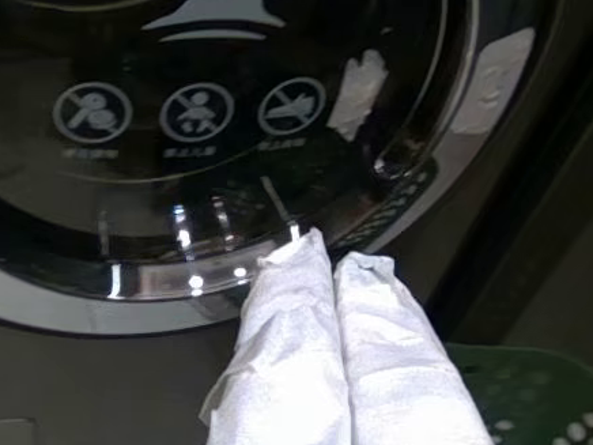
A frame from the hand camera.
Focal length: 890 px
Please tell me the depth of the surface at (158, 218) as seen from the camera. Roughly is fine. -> Depth: 74 cm.
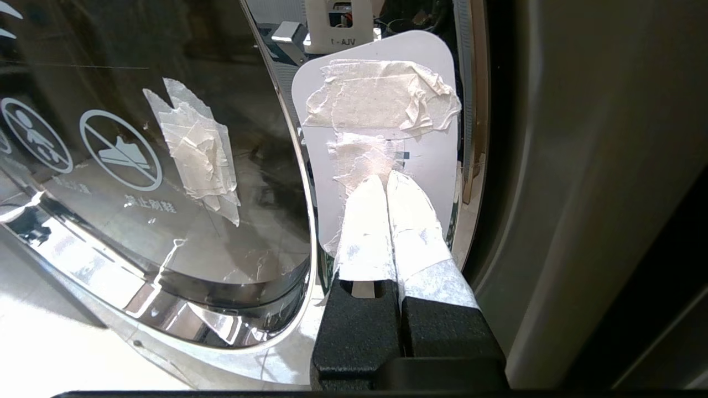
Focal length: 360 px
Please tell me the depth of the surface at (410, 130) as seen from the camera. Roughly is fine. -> Depth: 12 cm.
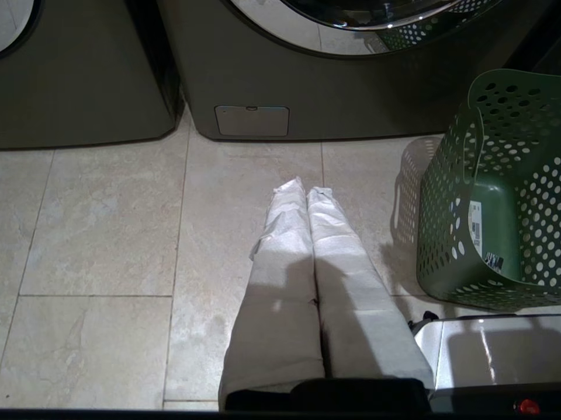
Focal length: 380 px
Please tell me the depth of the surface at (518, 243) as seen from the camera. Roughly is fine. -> Depth: 85 cm.
